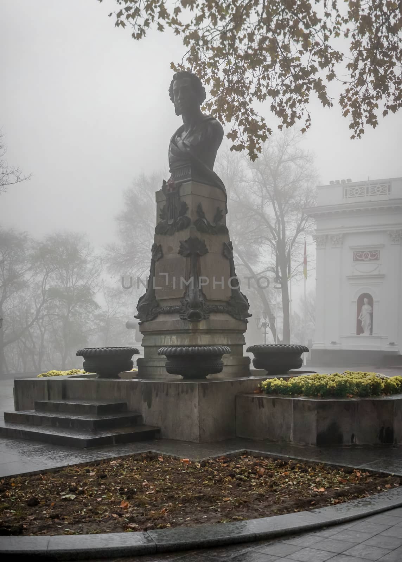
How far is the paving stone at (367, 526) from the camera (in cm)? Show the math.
Endpoints: (349, 526), (388, 521)
Real span: about 29.9 cm
Apparent span = sqrt((388 - 349)^2 + (526 - 521)^2) = 39 px
Focal length: about 620 px
Depth = focal length * real span / apparent span = 620 * 29.9 / 39 = 475.3 cm
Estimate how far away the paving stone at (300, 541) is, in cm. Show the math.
Endpoints: (286, 544), (320, 536)
Real span: about 25.0 cm
Apparent span = sqrt((320 - 286)^2 + (544 - 536)^2) = 35 px
Depth = focal length * real span / apparent span = 620 * 25.0 / 35 = 442.9 cm
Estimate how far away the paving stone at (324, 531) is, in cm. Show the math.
Endpoints: (306, 534), (343, 525)
Real span: about 28.9 cm
Apparent span = sqrt((343 - 306)^2 + (534 - 525)^2) = 38 px
Depth = focal length * real span / apparent span = 620 * 28.9 / 38 = 471.5 cm
